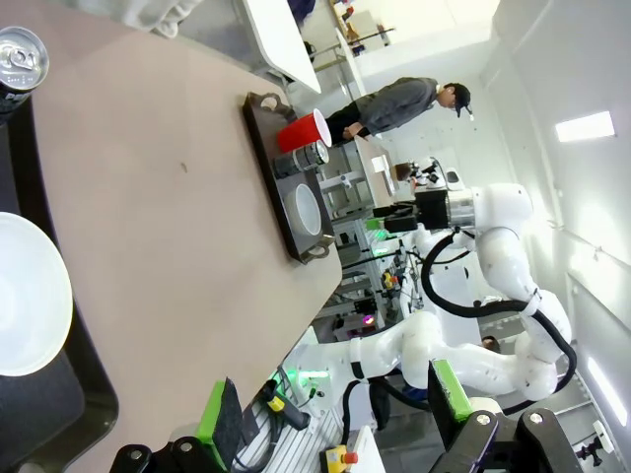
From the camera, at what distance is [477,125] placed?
413.0 cm

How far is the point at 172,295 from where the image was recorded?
0.465 meters

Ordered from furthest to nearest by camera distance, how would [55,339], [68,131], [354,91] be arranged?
1. [354,91]
2. [68,131]
3. [55,339]

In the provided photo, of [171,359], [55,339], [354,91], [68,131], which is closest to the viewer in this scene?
[55,339]

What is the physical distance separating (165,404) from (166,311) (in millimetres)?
122

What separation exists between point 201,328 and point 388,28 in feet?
14.005

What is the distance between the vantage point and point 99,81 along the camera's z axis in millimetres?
378

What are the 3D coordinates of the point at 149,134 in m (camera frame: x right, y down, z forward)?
(-0.235, -0.163, 0.481)

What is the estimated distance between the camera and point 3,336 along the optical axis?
201 mm

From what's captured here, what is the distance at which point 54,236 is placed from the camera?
0.261 m

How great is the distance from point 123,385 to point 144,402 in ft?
0.128

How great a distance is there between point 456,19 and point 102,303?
465.7 cm

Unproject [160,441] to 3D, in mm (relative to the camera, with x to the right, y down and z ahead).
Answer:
(-177, 237, 358)

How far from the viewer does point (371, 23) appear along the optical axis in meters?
3.644

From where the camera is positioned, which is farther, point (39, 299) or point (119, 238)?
point (119, 238)

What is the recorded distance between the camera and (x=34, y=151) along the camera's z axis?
248 millimetres

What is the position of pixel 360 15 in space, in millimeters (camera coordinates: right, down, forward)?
(630, -2734, 3637)

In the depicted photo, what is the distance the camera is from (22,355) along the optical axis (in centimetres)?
20.7

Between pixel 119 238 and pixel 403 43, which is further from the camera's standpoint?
pixel 403 43

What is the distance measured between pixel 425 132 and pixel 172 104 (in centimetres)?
425.0

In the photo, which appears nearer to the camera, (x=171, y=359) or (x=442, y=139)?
(x=171, y=359)

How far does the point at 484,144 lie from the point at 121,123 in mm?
4689

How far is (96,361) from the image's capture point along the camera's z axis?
272mm
